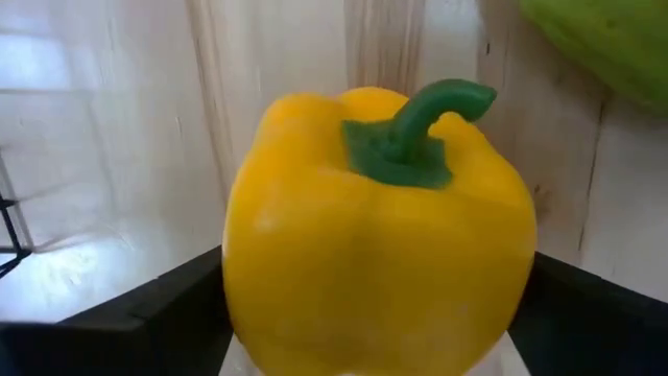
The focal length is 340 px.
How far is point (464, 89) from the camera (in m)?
0.066
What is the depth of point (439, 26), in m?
0.112
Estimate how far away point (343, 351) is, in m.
0.077
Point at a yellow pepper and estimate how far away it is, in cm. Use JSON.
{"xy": [377, 230], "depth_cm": 6.7}
